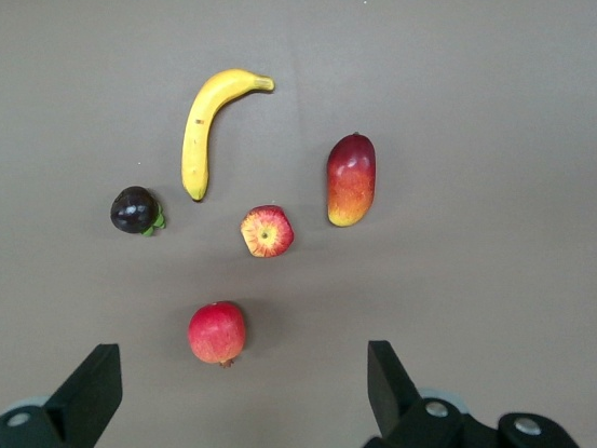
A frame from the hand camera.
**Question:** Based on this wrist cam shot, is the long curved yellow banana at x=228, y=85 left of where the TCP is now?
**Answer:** yes

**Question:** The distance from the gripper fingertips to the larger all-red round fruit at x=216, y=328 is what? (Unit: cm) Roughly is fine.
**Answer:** about 39 centimetres

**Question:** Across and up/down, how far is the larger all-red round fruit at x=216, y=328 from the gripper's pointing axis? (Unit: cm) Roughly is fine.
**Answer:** left: 6 centimetres, then down: 14 centimetres

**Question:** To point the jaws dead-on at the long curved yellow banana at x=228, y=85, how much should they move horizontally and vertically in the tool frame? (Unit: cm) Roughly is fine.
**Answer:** left: 5 centimetres, then up: 17 centimetres

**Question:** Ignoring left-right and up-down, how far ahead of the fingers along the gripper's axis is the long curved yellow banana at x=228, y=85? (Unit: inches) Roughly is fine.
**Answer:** about 15 inches

